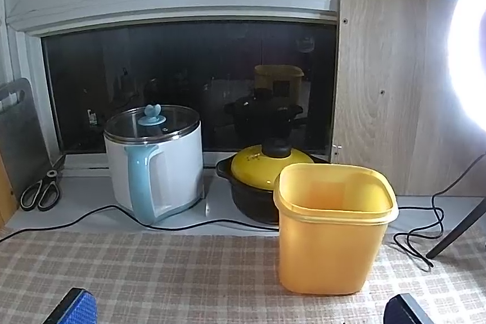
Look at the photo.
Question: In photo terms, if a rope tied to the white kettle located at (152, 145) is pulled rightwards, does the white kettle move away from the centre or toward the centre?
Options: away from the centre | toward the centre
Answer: toward the centre

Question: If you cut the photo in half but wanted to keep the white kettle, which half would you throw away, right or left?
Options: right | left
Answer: right

